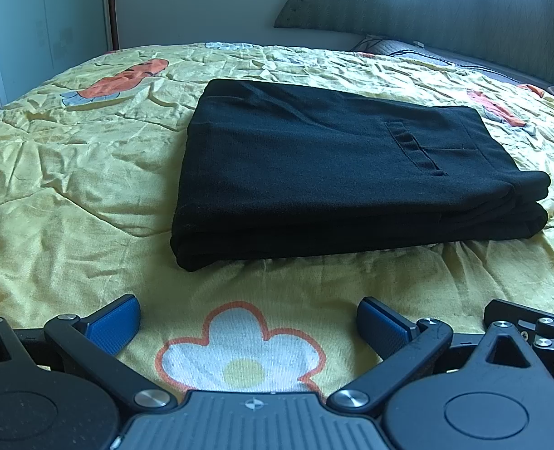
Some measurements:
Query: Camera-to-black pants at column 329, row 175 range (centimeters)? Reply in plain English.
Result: The black pants at column 329, row 175 sit 19.0 centimetres from the camera.
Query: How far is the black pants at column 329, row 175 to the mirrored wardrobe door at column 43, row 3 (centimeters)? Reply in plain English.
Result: The estimated distance from the mirrored wardrobe door at column 43, row 3 to the black pants at column 329, row 175 is 116.3 centimetres.
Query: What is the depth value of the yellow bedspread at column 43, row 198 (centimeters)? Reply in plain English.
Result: From the lens, the yellow bedspread at column 43, row 198 is about 19.8 centimetres away.
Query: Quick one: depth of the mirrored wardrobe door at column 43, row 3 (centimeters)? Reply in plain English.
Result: The distance between the camera and the mirrored wardrobe door at column 43, row 3 comes out to 72.1 centimetres.
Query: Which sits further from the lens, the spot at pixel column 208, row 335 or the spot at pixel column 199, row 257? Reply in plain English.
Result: Of the spot at pixel column 199, row 257 and the spot at pixel column 208, row 335, the more remote from the camera is the spot at pixel column 199, row 257.
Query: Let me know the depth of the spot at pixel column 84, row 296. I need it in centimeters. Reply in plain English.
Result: In this image, the depth of the spot at pixel column 84, row 296 is roughly 14.3 centimetres.
